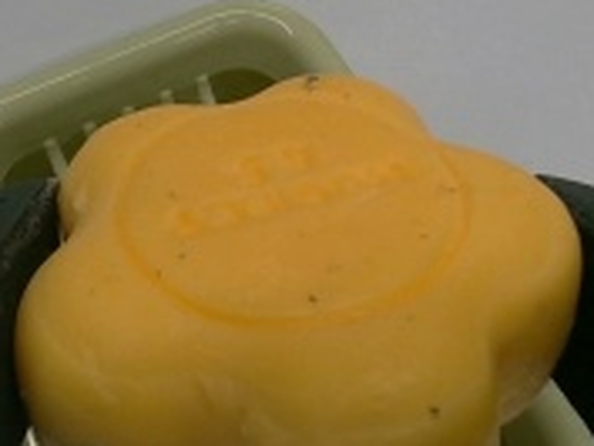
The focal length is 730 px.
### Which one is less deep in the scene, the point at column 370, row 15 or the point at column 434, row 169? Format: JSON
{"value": "point at column 434, row 169"}

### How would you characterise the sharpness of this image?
Rather soft and slightly blurry.

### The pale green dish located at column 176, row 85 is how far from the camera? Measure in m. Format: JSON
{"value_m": 0.152}

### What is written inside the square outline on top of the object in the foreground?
The outline is circular rather than square, and the faint lettering within it is not clearly legible.

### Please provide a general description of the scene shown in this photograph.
A yellow-orange object with rounded, petal-like lobes, resembling a bar of soap, is shown close up with dark gripper fingers on either side. Its top bears a circular outline with faint raised lettering and a few dark specks. Behind it are a pale green plastic container and a plain greyish surface.

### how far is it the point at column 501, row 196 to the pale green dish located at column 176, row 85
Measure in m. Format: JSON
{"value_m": 0.090}

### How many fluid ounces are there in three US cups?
There are 24 US fluid ounces in three US cups.

